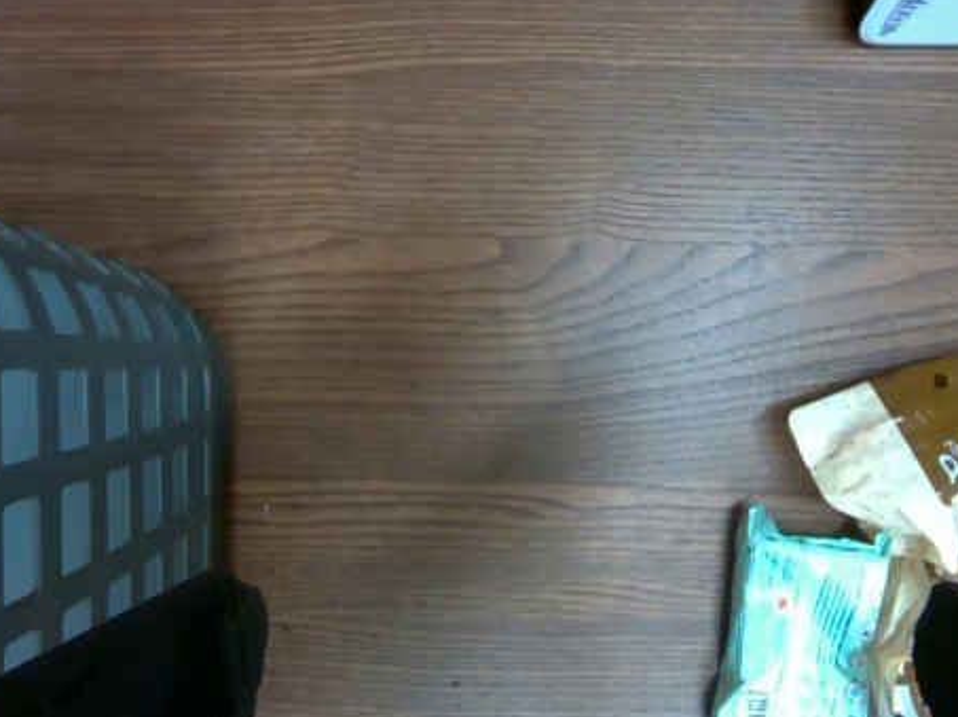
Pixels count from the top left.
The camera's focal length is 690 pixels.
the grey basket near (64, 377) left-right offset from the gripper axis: 0.150 m to the left
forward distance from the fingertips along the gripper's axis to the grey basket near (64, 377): 0.105 m
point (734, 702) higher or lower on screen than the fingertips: lower
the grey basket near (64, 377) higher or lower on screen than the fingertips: higher
